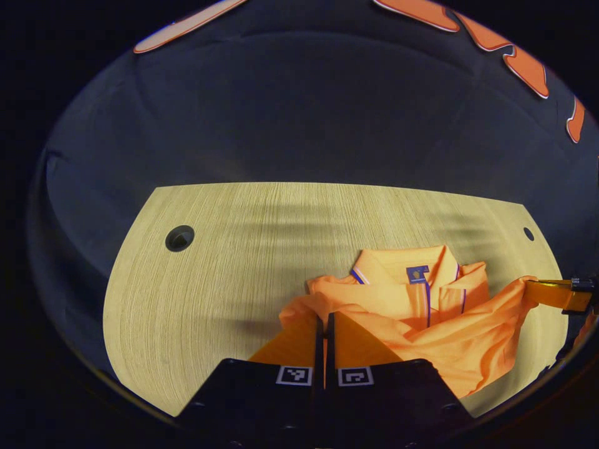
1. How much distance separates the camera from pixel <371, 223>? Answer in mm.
I'd say 322 mm.
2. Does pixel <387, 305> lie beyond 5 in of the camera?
yes
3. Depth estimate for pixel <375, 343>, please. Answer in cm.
8.8 cm.
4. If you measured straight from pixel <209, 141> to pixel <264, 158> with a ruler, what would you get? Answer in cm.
Roughly 10.6 cm.
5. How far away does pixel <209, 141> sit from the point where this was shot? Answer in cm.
Depth: 29.2 cm.
